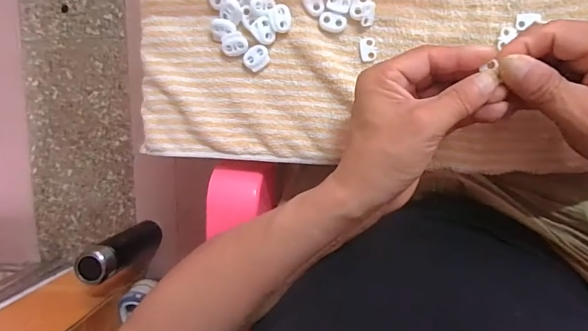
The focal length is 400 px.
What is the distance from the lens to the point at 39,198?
913 millimetres

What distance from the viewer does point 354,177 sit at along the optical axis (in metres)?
0.265

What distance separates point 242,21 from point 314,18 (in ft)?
0.196

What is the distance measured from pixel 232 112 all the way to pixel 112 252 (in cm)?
49.2

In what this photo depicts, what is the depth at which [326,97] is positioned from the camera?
341mm

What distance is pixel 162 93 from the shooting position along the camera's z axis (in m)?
0.354

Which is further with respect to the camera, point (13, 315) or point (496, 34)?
point (13, 315)

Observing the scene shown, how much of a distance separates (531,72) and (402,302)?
0.598 ft

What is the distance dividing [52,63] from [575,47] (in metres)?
0.984

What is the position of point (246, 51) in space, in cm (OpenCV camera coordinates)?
(-4.0, -9.6, 33.8)

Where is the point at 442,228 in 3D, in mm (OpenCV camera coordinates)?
(132, 56, 357)

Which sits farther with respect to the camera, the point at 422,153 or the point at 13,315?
the point at 13,315

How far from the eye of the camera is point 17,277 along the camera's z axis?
2.719ft

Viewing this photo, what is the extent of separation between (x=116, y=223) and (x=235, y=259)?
0.716 m

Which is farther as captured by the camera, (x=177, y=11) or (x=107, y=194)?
(x=107, y=194)

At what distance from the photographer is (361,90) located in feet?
0.919

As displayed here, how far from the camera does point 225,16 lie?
33.5 centimetres

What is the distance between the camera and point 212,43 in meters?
0.345

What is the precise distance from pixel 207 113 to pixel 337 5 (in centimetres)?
14.2

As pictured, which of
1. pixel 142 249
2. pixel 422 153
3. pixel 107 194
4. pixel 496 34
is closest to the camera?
pixel 422 153

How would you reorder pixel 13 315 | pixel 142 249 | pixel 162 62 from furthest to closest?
pixel 142 249, pixel 13 315, pixel 162 62

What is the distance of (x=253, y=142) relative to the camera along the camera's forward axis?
0.350 metres

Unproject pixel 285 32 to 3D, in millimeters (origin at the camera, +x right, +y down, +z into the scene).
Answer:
(-7, -111, 337)
